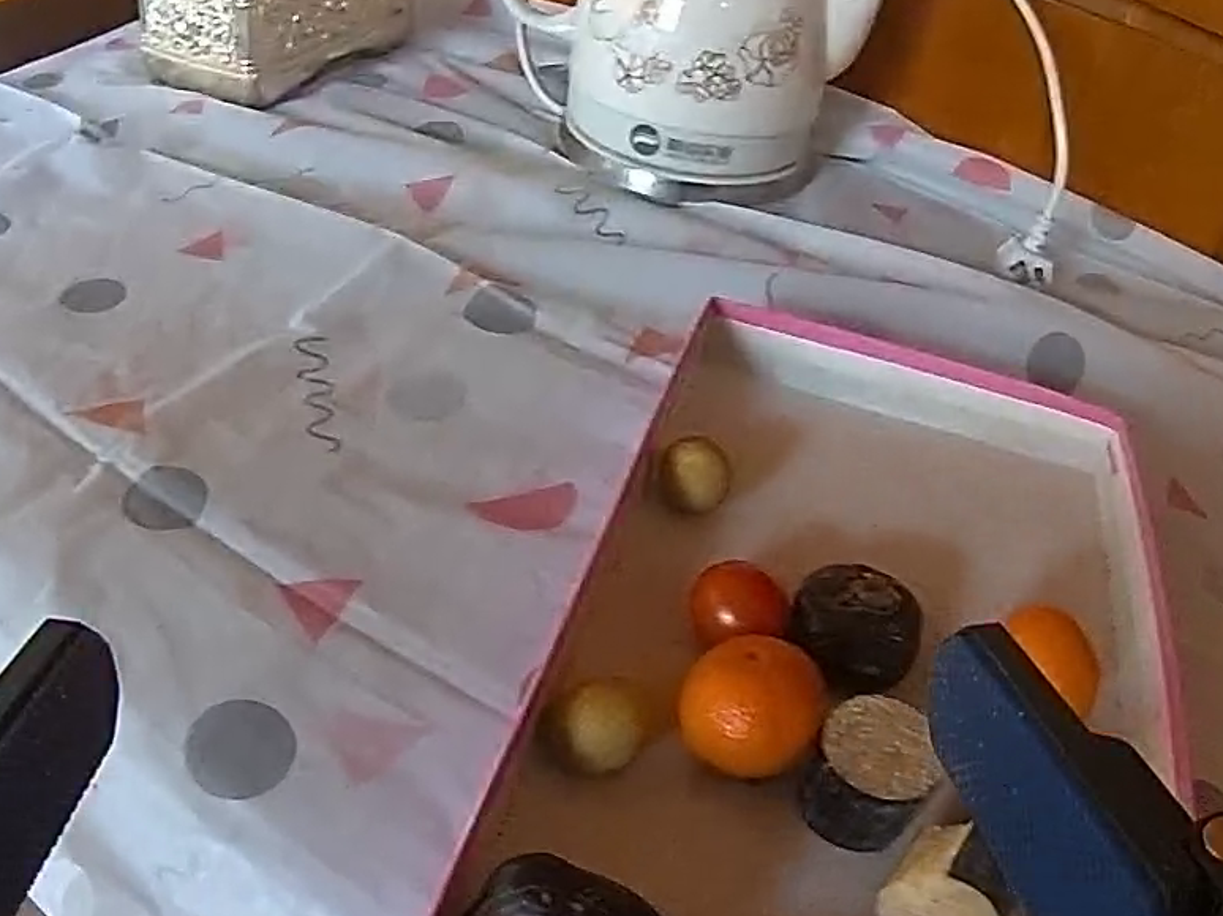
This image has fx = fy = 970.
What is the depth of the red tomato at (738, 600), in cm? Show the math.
True size ≈ 2.8 cm
Opposite edges: (690, 608), (785, 593)
Size in the image = √((785 − 690)² + (608 − 593)²) = 96 px
Distance = focal length × true size ÷ size in the image = 970 × 2.8 ÷ 96 = 28.3 cm
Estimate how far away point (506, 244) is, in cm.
46.6
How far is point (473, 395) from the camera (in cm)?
37.8
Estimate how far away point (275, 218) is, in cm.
47.2
